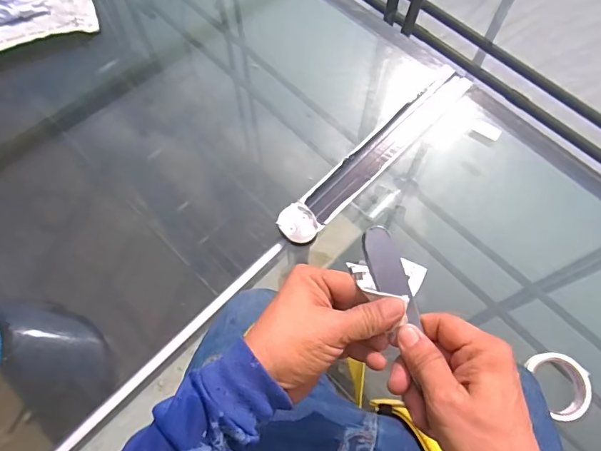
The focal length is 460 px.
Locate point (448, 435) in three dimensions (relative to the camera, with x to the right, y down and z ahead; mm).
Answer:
(94, 133, 288)

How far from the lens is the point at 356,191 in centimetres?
82.9

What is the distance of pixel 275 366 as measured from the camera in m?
0.302

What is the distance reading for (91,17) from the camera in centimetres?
102.1

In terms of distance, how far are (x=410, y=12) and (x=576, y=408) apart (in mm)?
1740

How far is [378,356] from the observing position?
1.118 ft

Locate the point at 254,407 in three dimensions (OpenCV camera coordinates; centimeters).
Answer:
(-3.1, 12.2, 30.6)

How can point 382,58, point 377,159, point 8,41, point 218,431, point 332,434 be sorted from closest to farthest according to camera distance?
point 218,431
point 332,434
point 377,159
point 8,41
point 382,58

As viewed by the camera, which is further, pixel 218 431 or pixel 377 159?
pixel 377 159

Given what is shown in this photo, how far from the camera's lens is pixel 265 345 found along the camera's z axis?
307mm

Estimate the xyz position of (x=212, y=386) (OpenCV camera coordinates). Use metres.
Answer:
(-0.057, 0.105, 0.297)

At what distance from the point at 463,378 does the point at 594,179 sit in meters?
0.873

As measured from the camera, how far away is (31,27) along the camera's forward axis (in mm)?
1008

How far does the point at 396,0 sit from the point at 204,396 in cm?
203.5

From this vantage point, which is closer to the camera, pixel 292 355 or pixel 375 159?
pixel 292 355

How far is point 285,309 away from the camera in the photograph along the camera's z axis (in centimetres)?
32.0

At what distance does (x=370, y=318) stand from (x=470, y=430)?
93mm

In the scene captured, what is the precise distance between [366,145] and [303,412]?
0.528 metres

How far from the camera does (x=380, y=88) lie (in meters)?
2.534

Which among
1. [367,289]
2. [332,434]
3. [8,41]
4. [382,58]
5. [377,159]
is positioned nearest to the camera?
[367,289]

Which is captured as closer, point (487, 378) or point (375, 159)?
point (487, 378)

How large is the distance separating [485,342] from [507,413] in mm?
46

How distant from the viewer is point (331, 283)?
13.57 inches
